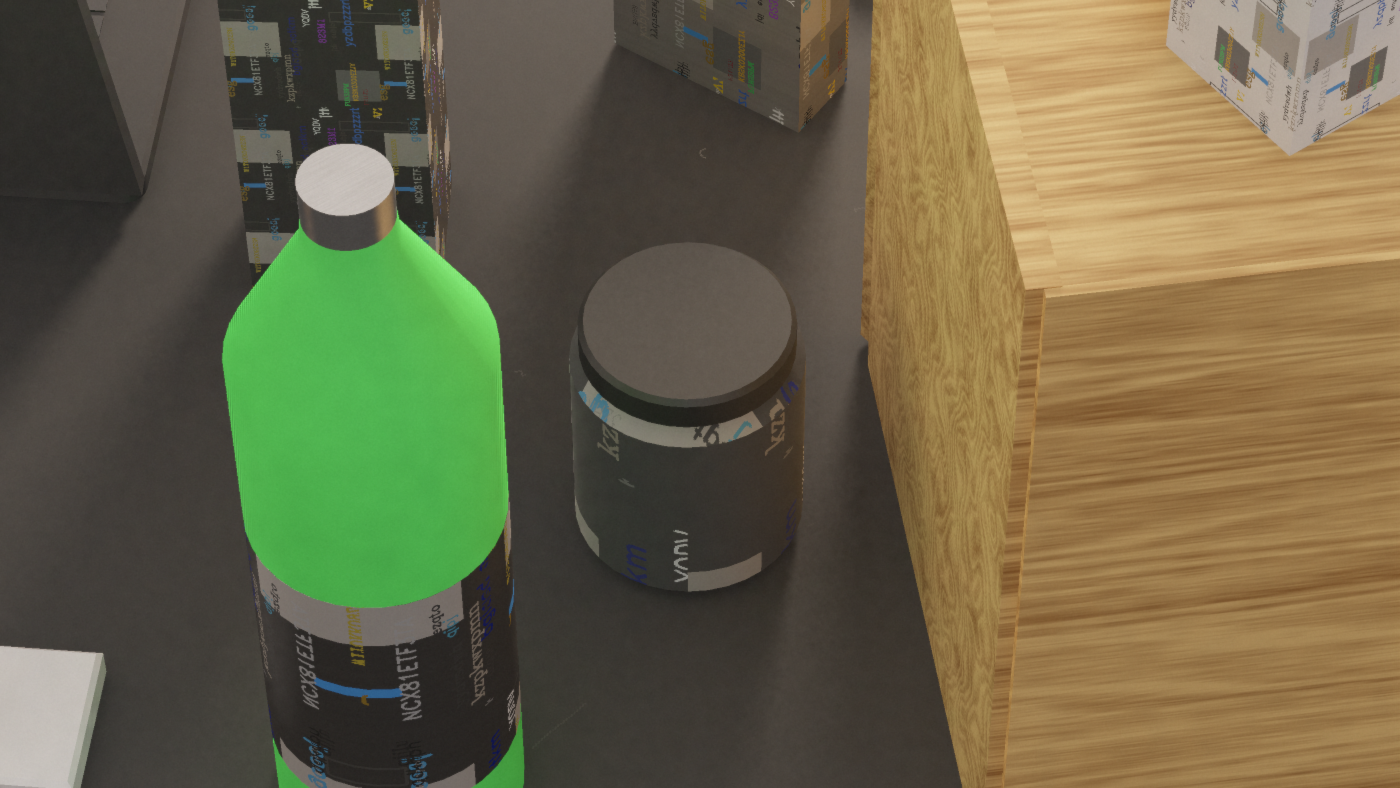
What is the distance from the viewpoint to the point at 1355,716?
4.887 ft

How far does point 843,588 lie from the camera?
5.286 ft

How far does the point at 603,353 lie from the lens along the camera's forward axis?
1542 mm

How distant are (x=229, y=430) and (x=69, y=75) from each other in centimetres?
14.8

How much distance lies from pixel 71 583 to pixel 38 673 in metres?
0.055

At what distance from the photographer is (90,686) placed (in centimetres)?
156.5

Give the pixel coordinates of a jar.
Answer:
(688,416)

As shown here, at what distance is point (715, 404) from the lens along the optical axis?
1529 mm

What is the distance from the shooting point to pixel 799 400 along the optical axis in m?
1.564

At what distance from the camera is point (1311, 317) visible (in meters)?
1.324

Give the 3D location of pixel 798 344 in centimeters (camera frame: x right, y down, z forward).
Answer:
(3.6, -1.8, 156.8)

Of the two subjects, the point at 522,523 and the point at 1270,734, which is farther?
the point at 522,523

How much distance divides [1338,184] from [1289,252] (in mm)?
33

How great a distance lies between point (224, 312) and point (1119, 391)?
48.2cm

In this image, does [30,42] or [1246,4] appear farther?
[30,42]

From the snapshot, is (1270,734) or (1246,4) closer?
(1246,4)

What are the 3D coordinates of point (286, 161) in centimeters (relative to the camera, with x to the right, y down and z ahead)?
(-15.6, -8.8, 164.5)

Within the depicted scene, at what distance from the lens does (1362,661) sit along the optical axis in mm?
1465
